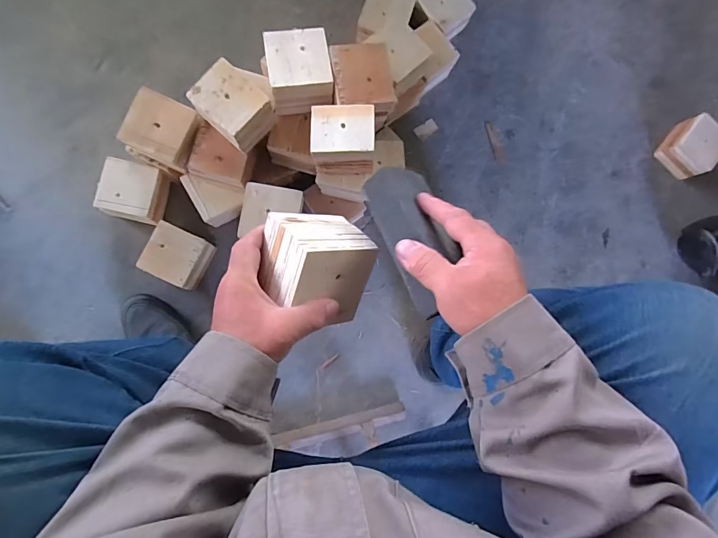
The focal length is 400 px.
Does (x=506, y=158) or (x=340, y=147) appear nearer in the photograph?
(x=340, y=147)

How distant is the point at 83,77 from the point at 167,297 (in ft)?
1.616

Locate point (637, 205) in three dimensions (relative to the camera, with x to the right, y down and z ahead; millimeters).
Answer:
(606, -139, 879)

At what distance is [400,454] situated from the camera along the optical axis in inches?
15.30

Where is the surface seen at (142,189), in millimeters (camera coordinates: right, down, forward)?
(-386, -142, 720)

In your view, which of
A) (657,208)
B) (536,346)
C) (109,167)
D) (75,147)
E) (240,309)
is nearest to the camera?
(536,346)

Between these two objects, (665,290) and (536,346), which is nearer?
(536,346)

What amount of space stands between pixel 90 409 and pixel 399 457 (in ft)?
0.921

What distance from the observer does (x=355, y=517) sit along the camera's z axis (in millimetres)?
244

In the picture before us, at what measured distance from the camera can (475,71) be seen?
86.5 centimetres

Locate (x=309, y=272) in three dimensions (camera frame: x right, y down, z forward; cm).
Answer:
(-4.4, 0.3, 35.7)

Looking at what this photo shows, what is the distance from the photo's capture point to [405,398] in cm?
80.3

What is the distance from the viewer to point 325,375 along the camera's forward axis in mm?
785

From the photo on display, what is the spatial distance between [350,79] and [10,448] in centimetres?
57.0

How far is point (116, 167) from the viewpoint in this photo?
0.723 m

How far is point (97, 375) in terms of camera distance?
40.8 cm

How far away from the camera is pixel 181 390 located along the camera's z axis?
0.320 metres

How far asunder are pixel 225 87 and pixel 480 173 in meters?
0.526

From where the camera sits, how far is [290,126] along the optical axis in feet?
2.178

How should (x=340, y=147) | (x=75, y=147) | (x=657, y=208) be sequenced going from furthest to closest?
(x=657, y=208), (x=75, y=147), (x=340, y=147)

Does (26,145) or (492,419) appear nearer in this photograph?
(492,419)

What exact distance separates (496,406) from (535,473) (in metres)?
0.050

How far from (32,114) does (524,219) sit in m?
1.025
